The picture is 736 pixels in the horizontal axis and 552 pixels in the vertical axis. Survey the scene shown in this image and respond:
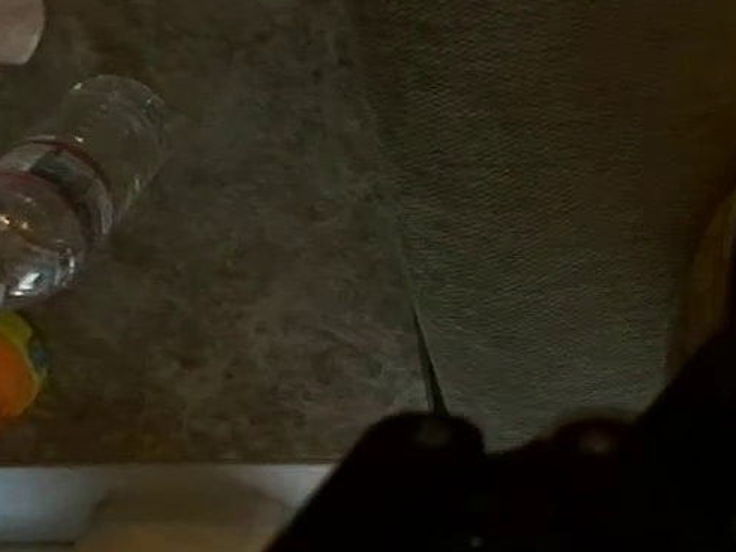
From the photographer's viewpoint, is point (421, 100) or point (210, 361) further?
point (210, 361)

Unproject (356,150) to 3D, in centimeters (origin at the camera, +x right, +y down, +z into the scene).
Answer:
(-0.6, -7.4, 65.9)

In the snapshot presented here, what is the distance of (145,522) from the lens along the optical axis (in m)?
0.901

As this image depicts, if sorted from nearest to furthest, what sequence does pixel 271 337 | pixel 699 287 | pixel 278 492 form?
pixel 699 287 → pixel 271 337 → pixel 278 492

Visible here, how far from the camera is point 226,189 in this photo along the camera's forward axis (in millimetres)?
698

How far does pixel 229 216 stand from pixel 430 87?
0.261m

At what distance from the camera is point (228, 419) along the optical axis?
813 millimetres

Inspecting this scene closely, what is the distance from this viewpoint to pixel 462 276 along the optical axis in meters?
0.527

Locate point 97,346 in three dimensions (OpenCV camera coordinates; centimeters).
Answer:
(-17.8, 4.7, 79.6)

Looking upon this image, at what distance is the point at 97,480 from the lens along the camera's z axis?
900 mm

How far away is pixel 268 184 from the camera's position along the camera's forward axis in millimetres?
690

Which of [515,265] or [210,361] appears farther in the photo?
[210,361]

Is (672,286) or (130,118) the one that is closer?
(672,286)

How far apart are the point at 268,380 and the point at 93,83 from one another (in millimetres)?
233

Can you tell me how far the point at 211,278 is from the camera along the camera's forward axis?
2.433 feet

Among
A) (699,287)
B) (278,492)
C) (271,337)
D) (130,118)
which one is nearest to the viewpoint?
(699,287)

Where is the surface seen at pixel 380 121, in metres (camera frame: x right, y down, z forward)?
(0.007, -0.072, 0.516)

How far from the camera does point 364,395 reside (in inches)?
30.41

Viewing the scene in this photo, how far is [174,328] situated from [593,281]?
14.17 inches

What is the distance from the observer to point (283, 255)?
717mm

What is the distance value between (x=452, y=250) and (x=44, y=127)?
0.255 metres

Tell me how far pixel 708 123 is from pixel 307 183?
29.0 centimetres

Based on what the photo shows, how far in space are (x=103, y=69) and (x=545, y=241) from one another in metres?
0.307
